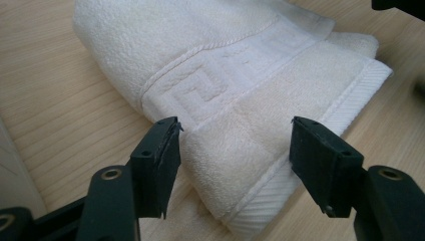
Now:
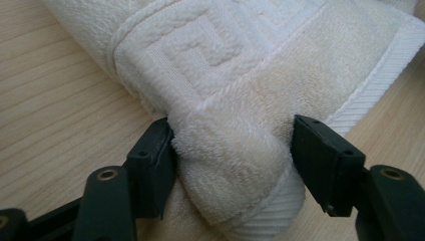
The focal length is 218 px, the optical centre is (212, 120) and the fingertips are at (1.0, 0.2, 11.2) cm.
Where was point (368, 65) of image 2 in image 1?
[338, 88]
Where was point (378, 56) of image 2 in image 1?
[347, 83]
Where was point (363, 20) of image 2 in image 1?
[331, 63]
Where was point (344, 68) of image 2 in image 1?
[317, 91]
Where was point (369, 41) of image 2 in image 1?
[337, 73]
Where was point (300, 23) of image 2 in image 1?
[275, 68]
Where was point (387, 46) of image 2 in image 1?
[354, 76]
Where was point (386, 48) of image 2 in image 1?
[353, 78]
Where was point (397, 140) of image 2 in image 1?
[375, 155]
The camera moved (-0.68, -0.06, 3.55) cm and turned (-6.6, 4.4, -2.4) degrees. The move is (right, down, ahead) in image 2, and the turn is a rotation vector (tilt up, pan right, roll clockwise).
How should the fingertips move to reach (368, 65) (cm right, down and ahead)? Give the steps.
Same point in image 1: (338, 88)
Lens distortion: small
With the camera's turn undone = (338, 88) rotated by (6.6, -4.4, 2.4) degrees = (321, 69)
Shift in x = 321 - 368 = -47 px
Pixels from centre = 321 - 212 = 109 px
Depth = (focal length * move right - pixels from centre * move ahead) / shift = (218 * (-0.68) - 109 * 3.55) / (-47) = (-148.24 - 386.95) / (-47) = -535.19 / (-47) = 11.4 cm
Right of the camera = (x - centre x) * depth / focal length = (368 - 212) * 11.4 / 218 = 8.2 cm
Down from the camera = (y - centre y) * depth / focal length = (65 - 120) * 11.4 / 218 = -2.9 cm
Offset = (right, down, depth) - fingertips = (8.2, -2.9, 11.4) - (1.0, 0.2, 11.2) = (7.2, -3.1, 0.2) cm
Between the fingers? no
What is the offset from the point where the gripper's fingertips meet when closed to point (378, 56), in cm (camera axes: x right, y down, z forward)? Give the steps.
Same point in image 1: (347, 83)
Lens distortion: small
With the camera's turn undone = (347, 83) rotated by (6.6, -4.4, 2.4) degrees = (330, 64)
Shift in x = 330 - 378 = -48 px
Pixels from centre = 330 - 212 = 118 px
Depth = (focal length * move right - pixels from centre * move ahead) / shift = (218 * (-0.68) - 118 * 3.55) / (-48) = (-148.24 - 418.9) / (-48) = -567.14 / (-48) = 11.8 cm
Right of the camera = (x - centre x) * depth / focal length = (378 - 212) * 11.8 / 218 = 9.0 cm
Down from the camera = (y - centre y) * depth / focal length = (56 - 120) * 11.8 / 218 = -3.5 cm
Offset = (right, down, depth) - fingertips = (9.0, -3.5, 11.8) - (1.0, 0.2, 11.2) = (8.0, -3.7, 0.6) cm
Between the fingers? no
